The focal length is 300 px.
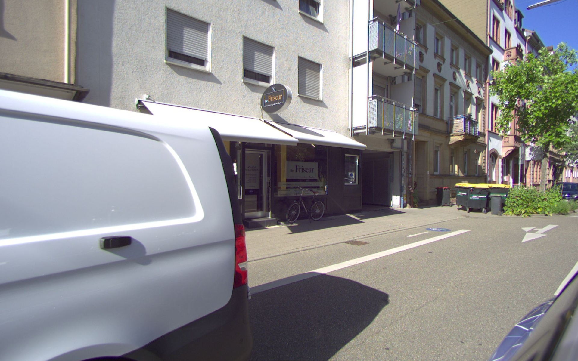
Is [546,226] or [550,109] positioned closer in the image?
[546,226]

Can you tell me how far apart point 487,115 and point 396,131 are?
1552 cm

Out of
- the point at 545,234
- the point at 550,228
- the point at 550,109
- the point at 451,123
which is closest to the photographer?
the point at 545,234

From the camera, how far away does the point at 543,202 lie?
13650mm

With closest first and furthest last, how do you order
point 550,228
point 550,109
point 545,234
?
point 545,234
point 550,228
point 550,109

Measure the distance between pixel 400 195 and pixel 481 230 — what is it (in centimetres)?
576

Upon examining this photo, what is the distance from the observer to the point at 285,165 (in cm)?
1004

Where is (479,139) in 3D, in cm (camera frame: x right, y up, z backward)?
(1387, 258, -2135)

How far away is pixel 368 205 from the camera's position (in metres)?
15.6

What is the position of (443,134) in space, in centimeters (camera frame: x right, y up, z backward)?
(945, 241, -1782)

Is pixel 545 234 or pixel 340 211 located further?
pixel 340 211

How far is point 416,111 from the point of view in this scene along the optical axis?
616 inches

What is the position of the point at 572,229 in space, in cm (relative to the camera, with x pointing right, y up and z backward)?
(882, -155, -917)

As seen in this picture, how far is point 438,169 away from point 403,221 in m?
9.14

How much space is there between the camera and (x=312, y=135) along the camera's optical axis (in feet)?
28.9

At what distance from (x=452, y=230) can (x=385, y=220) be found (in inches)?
87.9

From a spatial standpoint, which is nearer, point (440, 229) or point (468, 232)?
point (468, 232)

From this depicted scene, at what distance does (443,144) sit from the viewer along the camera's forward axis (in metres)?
18.0

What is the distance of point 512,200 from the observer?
569 inches

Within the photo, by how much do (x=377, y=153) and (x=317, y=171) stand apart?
6.44 meters

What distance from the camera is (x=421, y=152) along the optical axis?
666 inches

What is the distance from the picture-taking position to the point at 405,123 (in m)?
12.4

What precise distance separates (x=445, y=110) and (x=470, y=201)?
6330 mm
